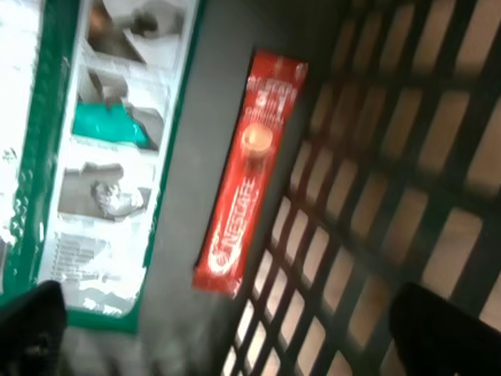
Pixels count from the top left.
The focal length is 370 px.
> Is moving up or moving down in the wrist cam view what aims the gripper at the red packet near (276, 77)? Use a full sentence.
In image space, the end effector points at the red packet near (276, 77) after moving up.
> Along the line the hand is pointing, how far ahead of the fingertips does the red packet near (276, 77) lie in metres? Use a full sentence.
In the pointing direction, the distance still to close between the jaws and the red packet near (276, 77) is 0.159 m.
> Exercise: find the lateral displacement from the fingertips to the red packet near (276, 77). Answer in metres. Use a full sentence.
Measured left/right from the fingertips, the red packet near (276, 77) sits 0.032 m to the right.
